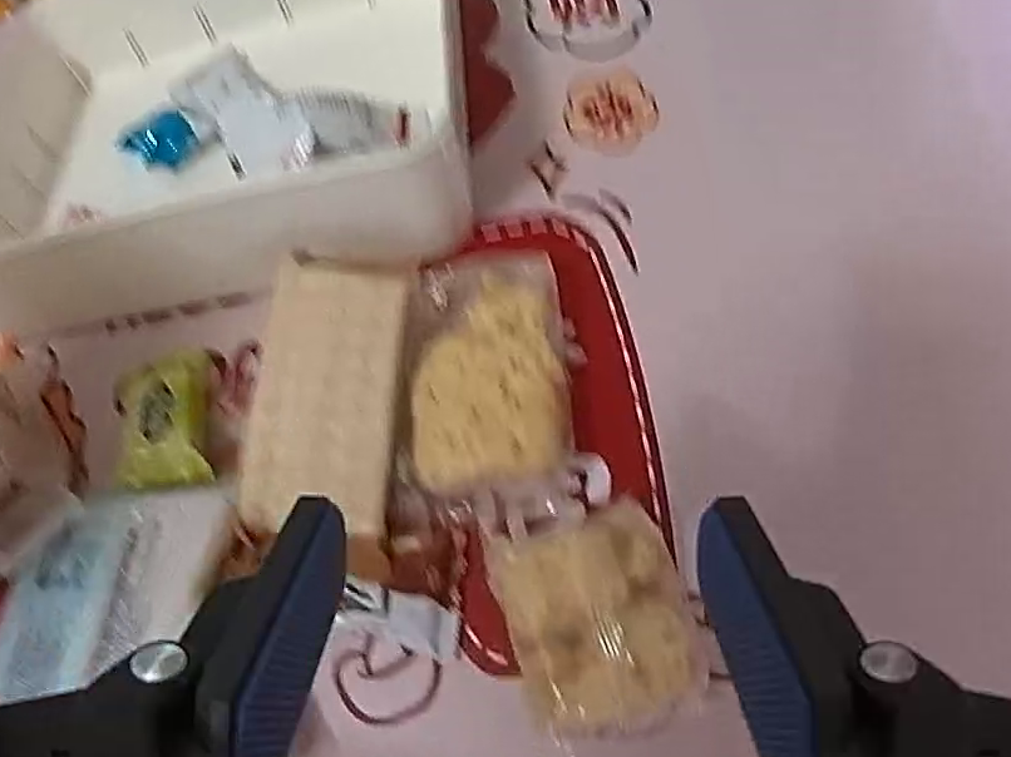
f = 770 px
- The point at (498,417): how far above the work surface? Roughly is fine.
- It's 31 mm up.
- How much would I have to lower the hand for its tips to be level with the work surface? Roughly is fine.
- I'd estimate 166 mm.
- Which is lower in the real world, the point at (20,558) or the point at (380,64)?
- The point at (380,64) is lower.
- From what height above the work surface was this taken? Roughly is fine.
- It's 295 mm up.
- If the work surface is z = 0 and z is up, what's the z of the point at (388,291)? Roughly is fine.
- Its height is 41 mm.
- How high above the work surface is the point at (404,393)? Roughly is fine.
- Its height is 28 mm.
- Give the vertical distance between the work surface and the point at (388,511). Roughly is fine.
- Its height is 24 mm.
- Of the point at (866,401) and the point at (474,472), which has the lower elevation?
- It's the point at (866,401).
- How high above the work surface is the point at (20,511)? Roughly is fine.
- It's 43 mm up.
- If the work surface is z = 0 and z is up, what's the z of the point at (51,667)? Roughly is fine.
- It's 50 mm up.
